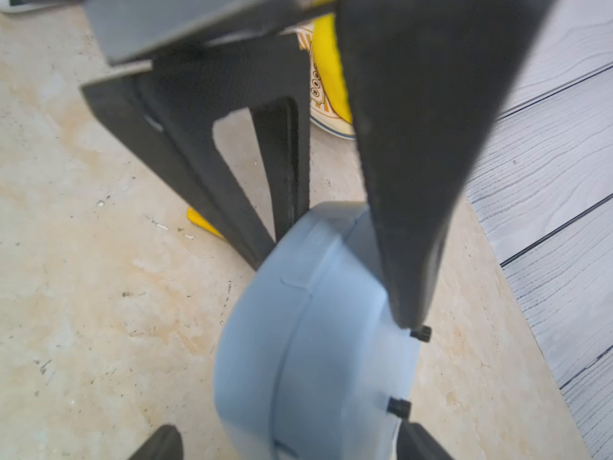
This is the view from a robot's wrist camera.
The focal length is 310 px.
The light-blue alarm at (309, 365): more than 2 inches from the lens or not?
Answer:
yes
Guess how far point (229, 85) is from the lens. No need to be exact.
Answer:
3 inches
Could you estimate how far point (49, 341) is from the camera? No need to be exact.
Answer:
7 inches
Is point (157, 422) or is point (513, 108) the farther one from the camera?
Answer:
point (513, 108)
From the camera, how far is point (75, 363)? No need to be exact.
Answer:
7 inches
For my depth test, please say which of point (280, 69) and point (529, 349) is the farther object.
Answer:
point (529, 349)
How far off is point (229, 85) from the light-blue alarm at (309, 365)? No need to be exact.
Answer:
3 inches
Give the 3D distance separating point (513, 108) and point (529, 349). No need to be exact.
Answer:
14 inches
